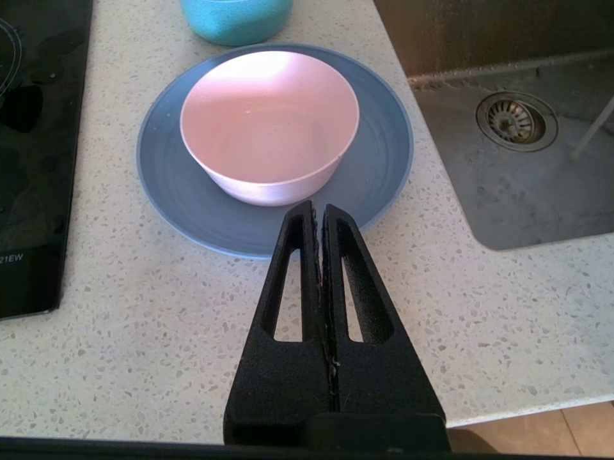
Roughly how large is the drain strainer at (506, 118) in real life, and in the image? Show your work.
Real size ≈ 11.1 cm
Endpoints: (476, 112), (557, 130)
Size in pixels = sqrt((557 - 476)^2 + (130 - 112)^2) = 83 px
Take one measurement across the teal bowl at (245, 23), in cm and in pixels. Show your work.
Real size ≈ 8.4 cm
Endpoints: (188, 23), (285, 23)
Size in pixels = 285 - 188 = 97 px
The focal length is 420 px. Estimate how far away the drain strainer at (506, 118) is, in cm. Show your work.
Distance from the camera = focal length * real size / size in pixels = 420 * 11.1 / 83 = 56.2 cm
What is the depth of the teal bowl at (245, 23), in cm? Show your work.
Distance from the camera = focal length * real size / size in pixels = 420 * 8.4 / 97 = 36.4 cm
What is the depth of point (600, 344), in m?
0.257
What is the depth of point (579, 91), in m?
0.607
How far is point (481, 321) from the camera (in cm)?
27.2
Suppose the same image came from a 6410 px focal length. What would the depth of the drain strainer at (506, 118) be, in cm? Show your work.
Distance from the camera = focal length * real size / size in pixels = 6410 * 11.1 / 83 = 857.2 cm
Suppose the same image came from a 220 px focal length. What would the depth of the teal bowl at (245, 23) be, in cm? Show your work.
Distance from the camera = focal length * real size / size in pixels = 220 * 8.4 / 97 = 19.1 cm
